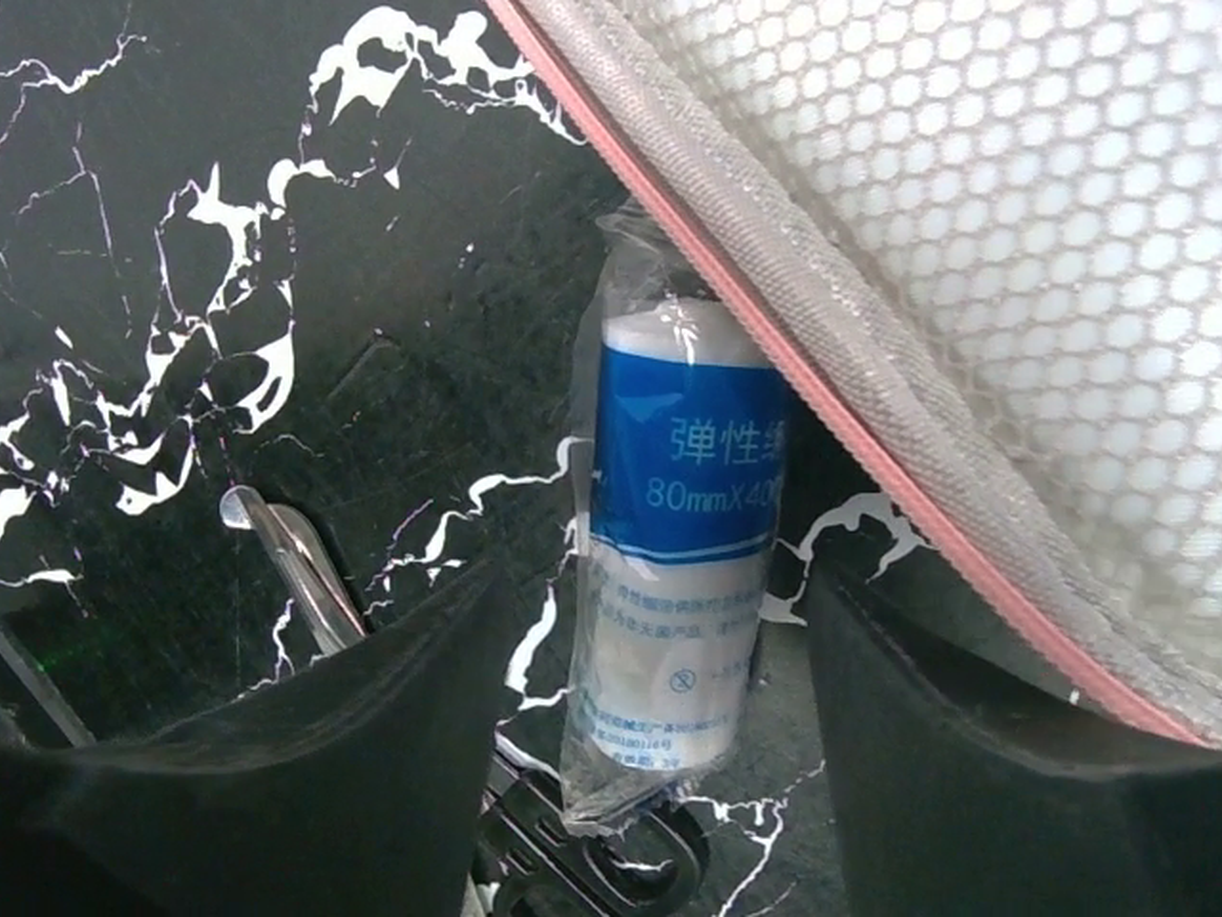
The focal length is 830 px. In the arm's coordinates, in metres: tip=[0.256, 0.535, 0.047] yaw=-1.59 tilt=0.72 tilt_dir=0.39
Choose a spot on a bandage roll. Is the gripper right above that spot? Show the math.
Bandage roll: pixel (682, 501)
Going straight down, the gripper lands at: (624, 565)
Gap right in the picture: about 0.014 m
Gap up in the picture: about 0.015 m
Picture right, in the arm's axes = (cos(yaw), sin(yaw)) = (cos(-1.59), sin(-1.59)) = (-0.019, -1.000)
Picture up, in the arm's axes = (-sin(yaw), cos(yaw)) = (1.000, -0.019)
Move = gap right * picture right + gap up * picture up = 0.014 * (-0.019, -1.000) + 0.015 * (1.000, -0.019) = (0.015, -0.014) m
Target = tip + move = (0.256, 0.535) + (0.015, -0.014) = (0.271, 0.521) m
Distance to move = sqrt(0.015^2 + (-0.014)^2) = 0.021 m
Lined up (within 0.02 m)? 0.021 >= 0.02, so no
